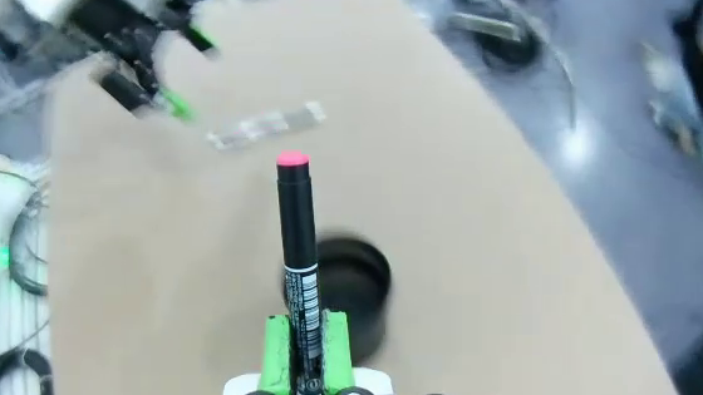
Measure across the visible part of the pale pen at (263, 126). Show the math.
Real span ≈ 14.4 cm
Edges: (210, 143), (323, 109)
Apparent span = √((323 − 210)² + (143 − 109)²) = 118 px
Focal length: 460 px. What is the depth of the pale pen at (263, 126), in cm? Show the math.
Depth = focal length × real span / apparent span = 460 × 14.4 / 118 = 56.1 cm
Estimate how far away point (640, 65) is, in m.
1.702
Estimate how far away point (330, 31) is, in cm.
62.0
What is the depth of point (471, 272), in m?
0.422
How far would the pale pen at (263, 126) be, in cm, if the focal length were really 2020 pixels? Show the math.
Depth = focal length × real span / apparent span = 2020 × 14.4 / 118 = 246.5 cm
